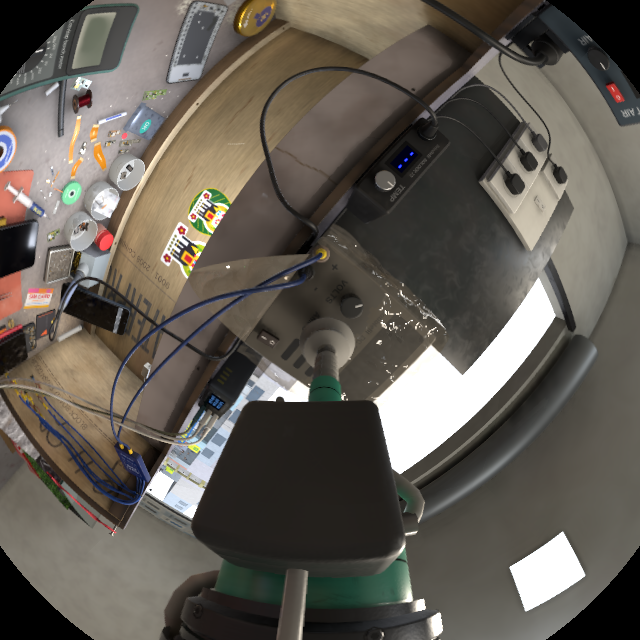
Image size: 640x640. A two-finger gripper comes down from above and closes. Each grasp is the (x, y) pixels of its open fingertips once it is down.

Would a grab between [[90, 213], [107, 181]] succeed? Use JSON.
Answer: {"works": true}

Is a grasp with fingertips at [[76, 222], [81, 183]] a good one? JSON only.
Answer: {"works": false, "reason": "misses"}

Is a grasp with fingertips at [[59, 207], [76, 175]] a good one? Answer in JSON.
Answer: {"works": true}

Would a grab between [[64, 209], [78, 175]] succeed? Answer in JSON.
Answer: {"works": true}

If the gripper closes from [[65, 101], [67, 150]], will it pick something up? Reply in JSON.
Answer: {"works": false, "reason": "slips"}

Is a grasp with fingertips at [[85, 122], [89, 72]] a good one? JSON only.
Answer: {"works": true}

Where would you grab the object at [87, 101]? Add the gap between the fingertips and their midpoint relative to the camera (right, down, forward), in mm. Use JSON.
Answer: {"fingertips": [[80, 84], [80, 116]], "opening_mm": 49, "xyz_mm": [-291, -266, 78]}

